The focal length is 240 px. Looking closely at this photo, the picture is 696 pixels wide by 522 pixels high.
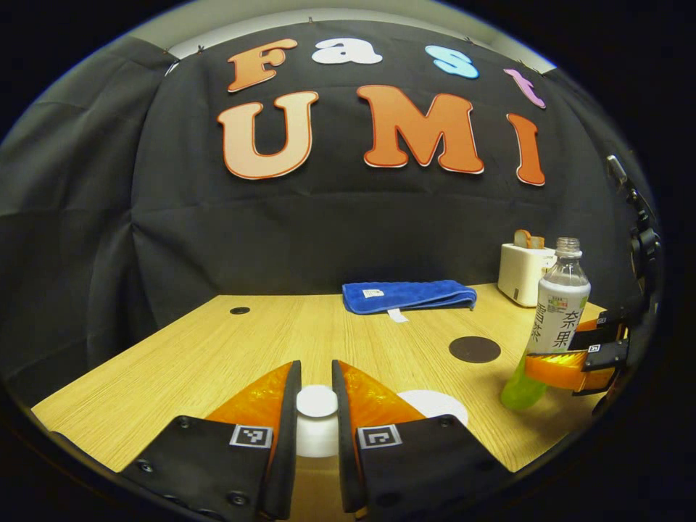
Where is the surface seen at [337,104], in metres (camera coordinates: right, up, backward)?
(-0.010, 0.533, -0.550)

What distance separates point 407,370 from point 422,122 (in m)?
0.712

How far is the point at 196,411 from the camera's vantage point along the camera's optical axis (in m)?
0.178

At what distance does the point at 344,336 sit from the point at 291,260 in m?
0.336

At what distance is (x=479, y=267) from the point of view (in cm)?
67.4

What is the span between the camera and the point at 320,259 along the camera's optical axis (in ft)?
2.234

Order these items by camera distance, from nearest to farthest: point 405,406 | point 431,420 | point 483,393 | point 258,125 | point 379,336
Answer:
point 431,420 < point 405,406 < point 483,393 < point 379,336 < point 258,125

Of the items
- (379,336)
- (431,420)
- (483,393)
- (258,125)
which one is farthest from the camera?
(258,125)

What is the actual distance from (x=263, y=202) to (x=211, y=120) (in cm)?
39.1

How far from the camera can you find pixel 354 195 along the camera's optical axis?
2.062 feet

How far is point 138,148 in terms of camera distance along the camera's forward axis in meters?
0.422

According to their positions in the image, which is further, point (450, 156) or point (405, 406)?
point (450, 156)

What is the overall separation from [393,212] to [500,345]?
0.473 metres

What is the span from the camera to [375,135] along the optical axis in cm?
57.7

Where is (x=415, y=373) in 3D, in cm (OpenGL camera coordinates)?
(10.8, -19.1, -30.4)

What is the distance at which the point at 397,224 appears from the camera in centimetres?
64.9

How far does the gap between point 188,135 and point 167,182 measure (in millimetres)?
194

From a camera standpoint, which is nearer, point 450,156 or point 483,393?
point 483,393

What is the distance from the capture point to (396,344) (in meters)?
0.404

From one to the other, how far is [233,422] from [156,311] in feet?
2.556

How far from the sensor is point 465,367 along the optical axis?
0.298 m

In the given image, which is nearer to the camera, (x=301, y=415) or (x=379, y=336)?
(x=301, y=415)

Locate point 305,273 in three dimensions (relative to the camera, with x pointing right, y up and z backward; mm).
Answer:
(-128, -44, -693)
